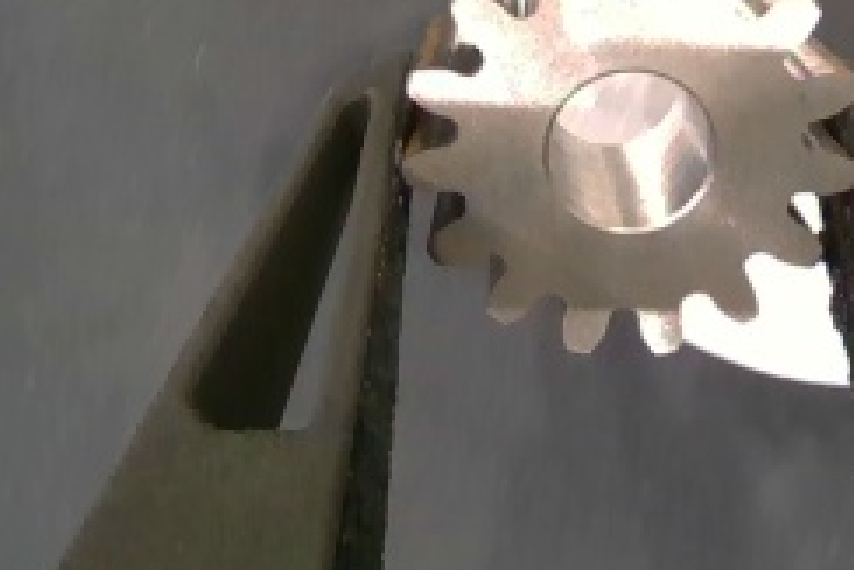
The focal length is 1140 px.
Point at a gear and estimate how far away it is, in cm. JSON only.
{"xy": [635, 89], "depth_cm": 11.2}
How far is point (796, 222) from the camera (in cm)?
10.7
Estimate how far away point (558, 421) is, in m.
0.20
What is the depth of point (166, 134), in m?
0.18
